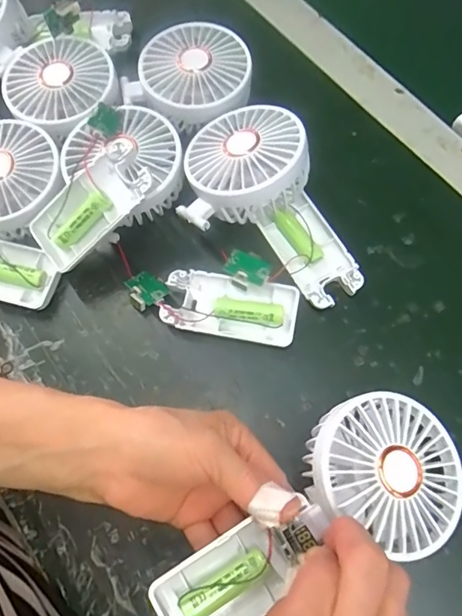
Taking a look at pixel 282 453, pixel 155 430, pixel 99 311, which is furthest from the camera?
pixel 99 311

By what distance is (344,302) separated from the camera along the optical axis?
0.349 metres

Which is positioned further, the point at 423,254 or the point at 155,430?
the point at 423,254

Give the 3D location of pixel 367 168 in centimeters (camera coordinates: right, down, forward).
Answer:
(11.0, -11.2, 39.0)

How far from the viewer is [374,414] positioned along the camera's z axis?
0.273 m

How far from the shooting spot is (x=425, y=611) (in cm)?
28.8

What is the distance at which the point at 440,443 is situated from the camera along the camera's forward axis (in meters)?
0.280

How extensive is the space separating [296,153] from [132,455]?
0.215 m

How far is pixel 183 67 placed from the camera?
0.374m

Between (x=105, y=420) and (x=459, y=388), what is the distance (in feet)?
0.762

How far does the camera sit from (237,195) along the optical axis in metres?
0.321

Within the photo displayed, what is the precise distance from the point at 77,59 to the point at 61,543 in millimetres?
353

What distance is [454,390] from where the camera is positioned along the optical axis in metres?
0.328

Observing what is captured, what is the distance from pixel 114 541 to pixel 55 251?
0.195m

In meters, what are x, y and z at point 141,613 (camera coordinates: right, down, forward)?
(-0.053, 0.183, 0.289)

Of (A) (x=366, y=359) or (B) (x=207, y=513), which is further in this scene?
(A) (x=366, y=359)

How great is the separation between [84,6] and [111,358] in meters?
0.318

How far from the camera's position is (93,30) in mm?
437

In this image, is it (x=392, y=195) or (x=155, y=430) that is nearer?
(x=155, y=430)

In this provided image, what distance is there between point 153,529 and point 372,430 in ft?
0.494

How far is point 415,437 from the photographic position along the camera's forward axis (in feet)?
0.901

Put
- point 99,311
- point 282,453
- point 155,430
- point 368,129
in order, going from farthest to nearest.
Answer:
point 368,129 → point 99,311 → point 282,453 → point 155,430

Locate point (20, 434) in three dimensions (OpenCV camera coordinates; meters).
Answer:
(-0.115, 0.069, 0.265)
